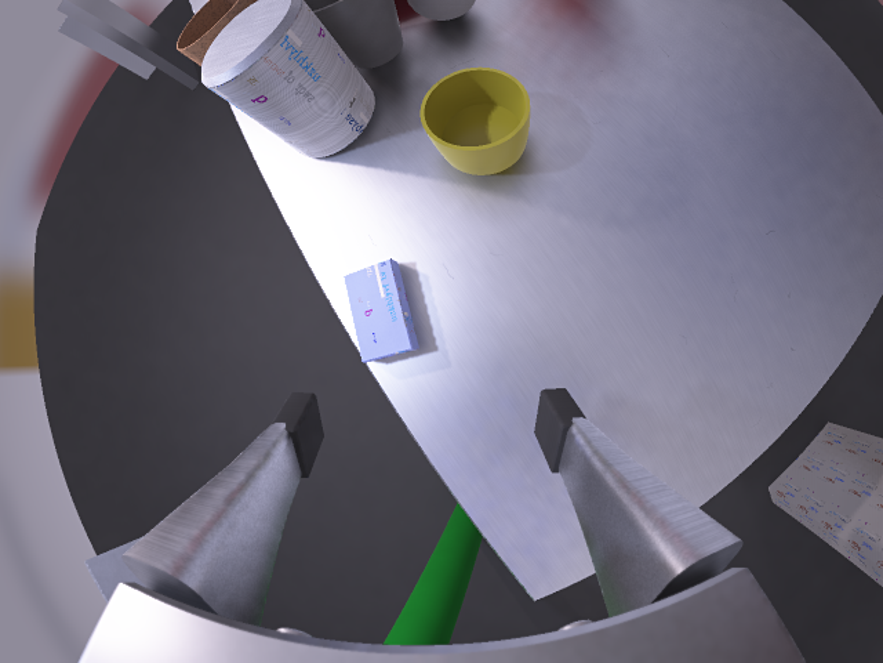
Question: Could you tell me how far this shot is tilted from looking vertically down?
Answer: 14 deg

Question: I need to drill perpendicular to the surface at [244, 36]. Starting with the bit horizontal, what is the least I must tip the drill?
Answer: 90 deg

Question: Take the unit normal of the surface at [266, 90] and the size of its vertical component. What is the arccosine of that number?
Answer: 90 deg

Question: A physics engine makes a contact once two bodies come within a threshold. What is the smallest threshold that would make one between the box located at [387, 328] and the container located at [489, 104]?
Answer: 0.068 metres

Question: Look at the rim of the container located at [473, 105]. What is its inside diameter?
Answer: 0.057 metres

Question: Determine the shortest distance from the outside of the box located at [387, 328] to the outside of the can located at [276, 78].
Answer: 0.096 metres

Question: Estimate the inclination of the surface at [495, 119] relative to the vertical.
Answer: 90 deg

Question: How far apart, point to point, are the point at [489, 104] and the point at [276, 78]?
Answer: 0.132 metres

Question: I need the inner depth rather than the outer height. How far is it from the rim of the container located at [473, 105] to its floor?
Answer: 0.032 metres

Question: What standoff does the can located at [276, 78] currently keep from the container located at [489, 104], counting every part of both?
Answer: 0.053 metres

